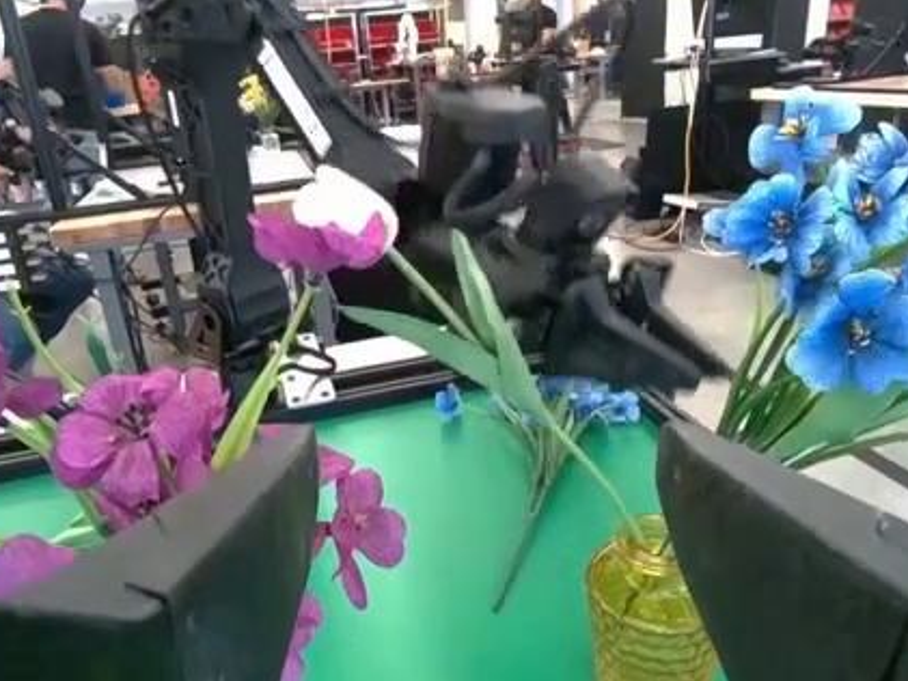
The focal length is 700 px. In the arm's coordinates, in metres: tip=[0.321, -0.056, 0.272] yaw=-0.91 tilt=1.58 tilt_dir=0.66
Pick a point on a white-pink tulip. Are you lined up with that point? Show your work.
White-pink tulip: pixel (322, 218)
Going straight down, the gripper lands: below the picture
Error right in the picture ≈ -0.030 m
Error up in the picture ≈ 0.064 m
Picture right, in the arm's axes = (cos(yaw), sin(yaw)) = (cos(-0.91), sin(-0.91)) = (0.614, -0.790)
Picture up, in the arm's axes = (-sin(yaw), cos(yaw)) = (0.790, 0.614)
Move = error right × picture right + error up × picture up = -0.030 × (0.614, -0.790) + 0.064 × (0.790, 0.614) = (0.032, 0.063) m
New position = tip + move = (0.321, -0.056) + (0.032, 0.063) = (0.353, 0.007) m
Distance to move = √(0.032² + 0.063²) = 0.071 m
Lined up (within 0.02 m)? 0.071 ≥ 0.02, so no
